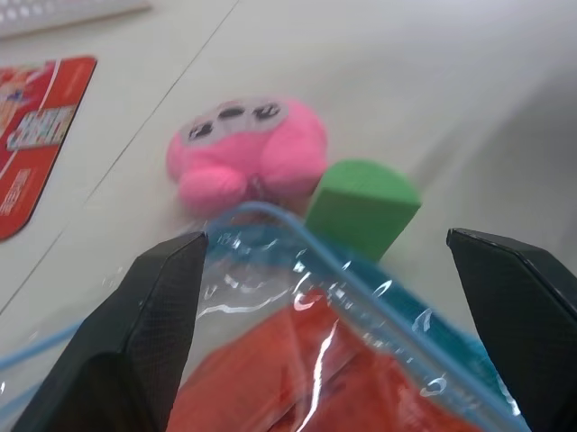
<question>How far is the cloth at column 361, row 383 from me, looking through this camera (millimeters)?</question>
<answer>It's roughly 142 mm from the lens.</answer>
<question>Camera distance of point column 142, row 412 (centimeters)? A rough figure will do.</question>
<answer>Roughly 6 cm from the viewpoint.</answer>
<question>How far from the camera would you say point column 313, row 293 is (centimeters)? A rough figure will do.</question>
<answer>17 cm or so.</answer>
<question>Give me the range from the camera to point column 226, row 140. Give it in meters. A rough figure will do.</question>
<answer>Around 0.19 m.</answer>
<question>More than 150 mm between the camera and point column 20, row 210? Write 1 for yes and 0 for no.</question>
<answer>1</answer>
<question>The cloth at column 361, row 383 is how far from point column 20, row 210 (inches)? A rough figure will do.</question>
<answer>The distance is about 11 in.</answer>
